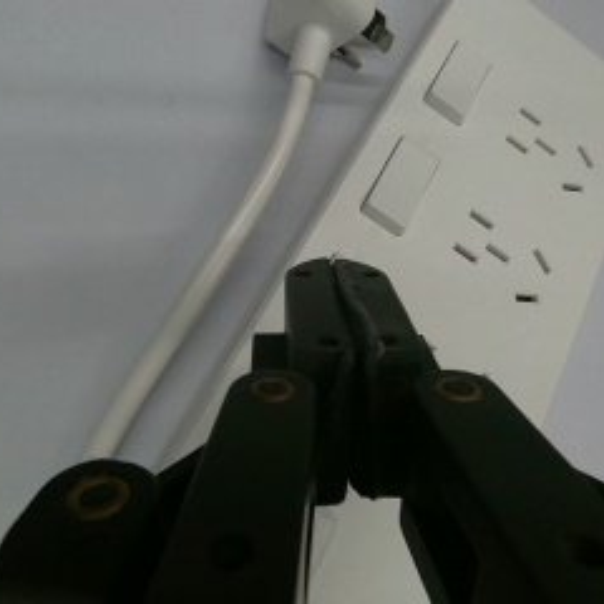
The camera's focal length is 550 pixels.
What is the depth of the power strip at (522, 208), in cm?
17.4
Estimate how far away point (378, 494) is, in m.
0.080
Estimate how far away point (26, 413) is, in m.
0.139
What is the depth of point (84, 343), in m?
0.146
